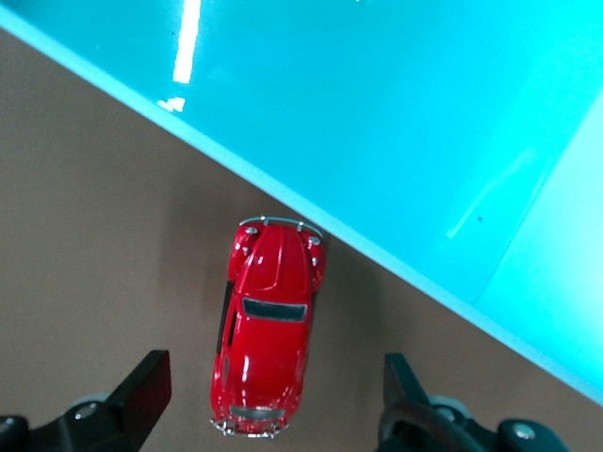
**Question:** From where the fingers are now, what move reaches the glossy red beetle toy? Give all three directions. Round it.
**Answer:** 0 centimeters left, 5 centimeters up, 0 centimeters forward

